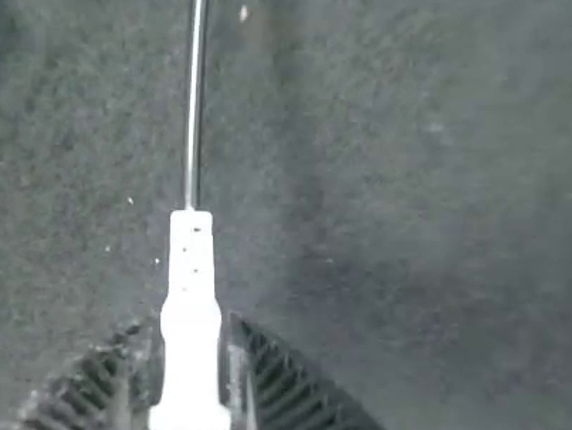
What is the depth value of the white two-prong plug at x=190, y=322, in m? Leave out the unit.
0.121
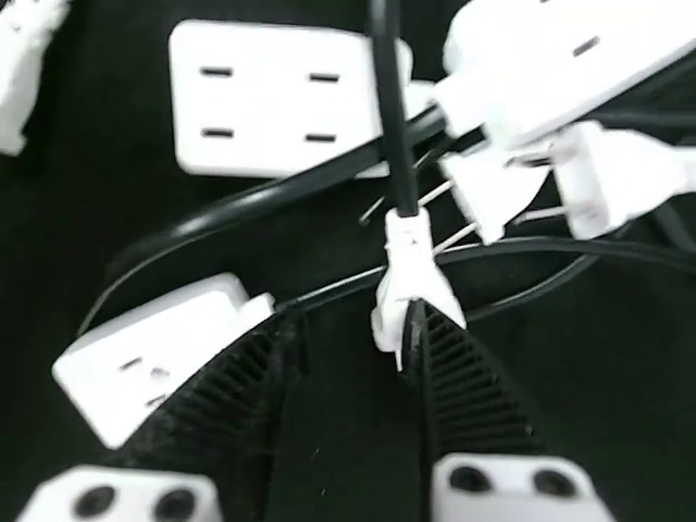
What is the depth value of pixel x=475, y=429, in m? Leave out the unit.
0.087
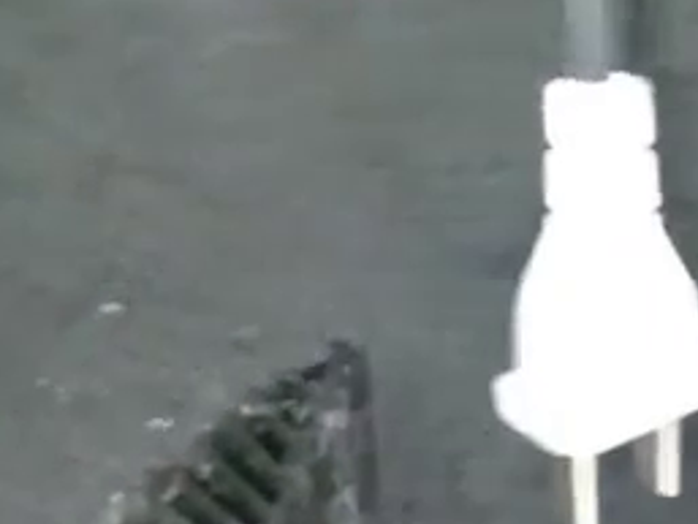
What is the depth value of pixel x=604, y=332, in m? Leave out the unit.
0.117
